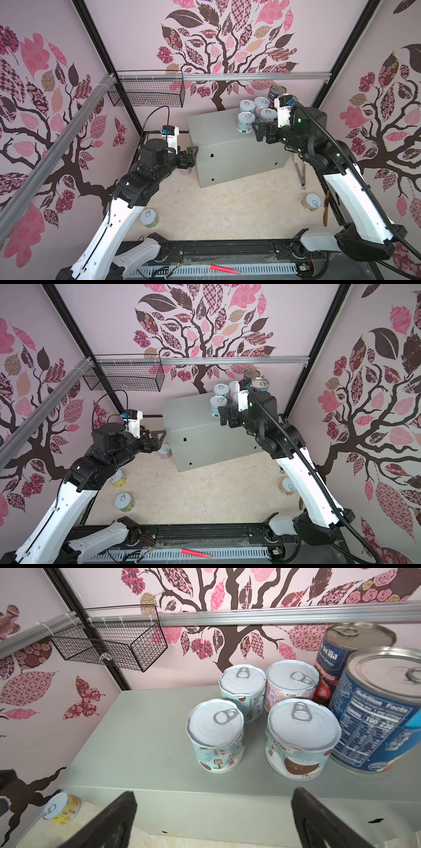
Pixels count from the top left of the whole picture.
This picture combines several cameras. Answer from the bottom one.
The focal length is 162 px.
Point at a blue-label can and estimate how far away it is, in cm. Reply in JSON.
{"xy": [379, 708], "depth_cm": 14.3}
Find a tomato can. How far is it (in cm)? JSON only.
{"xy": [339, 650], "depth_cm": 20.4}
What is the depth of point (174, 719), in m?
0.305
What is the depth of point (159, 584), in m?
0.484
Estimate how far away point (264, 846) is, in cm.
43.2
